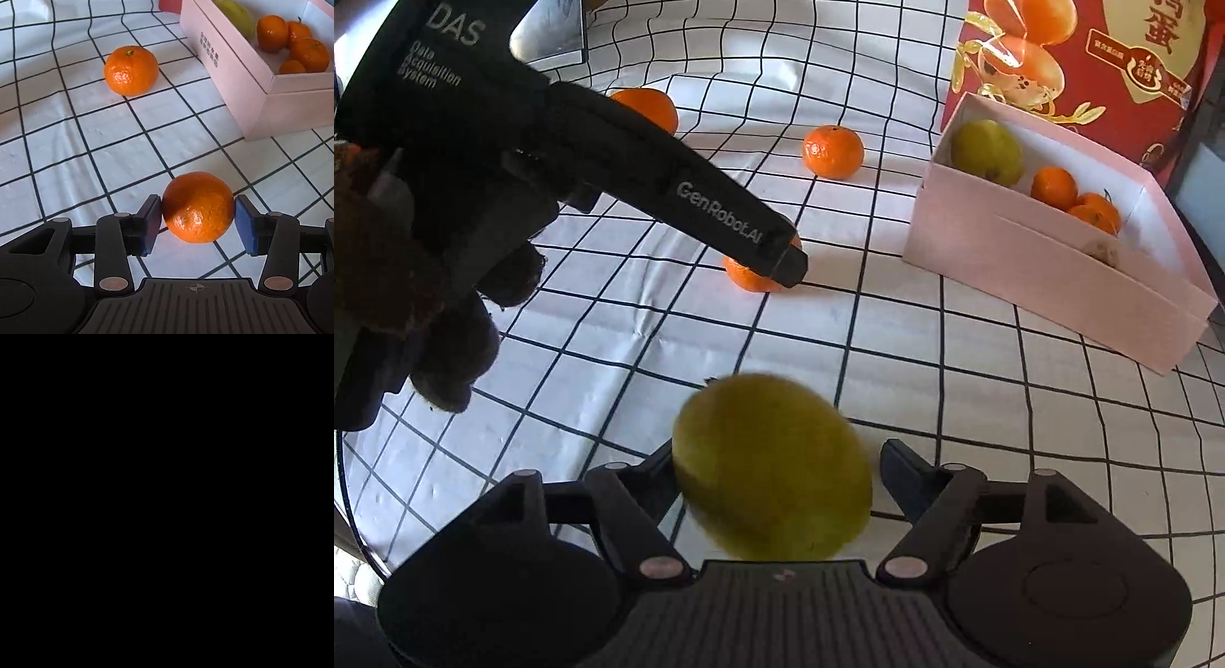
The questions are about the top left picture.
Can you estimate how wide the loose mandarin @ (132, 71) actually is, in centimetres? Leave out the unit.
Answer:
4.7
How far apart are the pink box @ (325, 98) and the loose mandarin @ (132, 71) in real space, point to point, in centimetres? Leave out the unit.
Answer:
16.1
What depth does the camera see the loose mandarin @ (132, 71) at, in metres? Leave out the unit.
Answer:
0.218
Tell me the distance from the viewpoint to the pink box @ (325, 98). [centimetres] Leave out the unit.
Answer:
21.7
